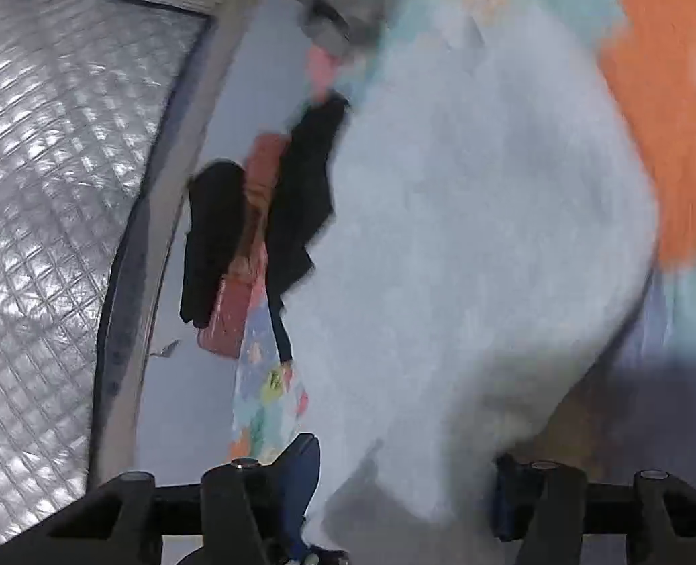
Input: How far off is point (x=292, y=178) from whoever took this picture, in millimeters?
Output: Estimated at 477 mm.
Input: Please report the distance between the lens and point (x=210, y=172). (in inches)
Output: It's roughly 38.3 in from the lens.
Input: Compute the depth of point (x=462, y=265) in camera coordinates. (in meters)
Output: About 0.237 m.
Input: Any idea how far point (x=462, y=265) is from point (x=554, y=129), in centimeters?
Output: That's roughly 8.0 cm.
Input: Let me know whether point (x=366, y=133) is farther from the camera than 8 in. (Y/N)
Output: Y
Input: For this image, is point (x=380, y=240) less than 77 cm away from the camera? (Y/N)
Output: Y
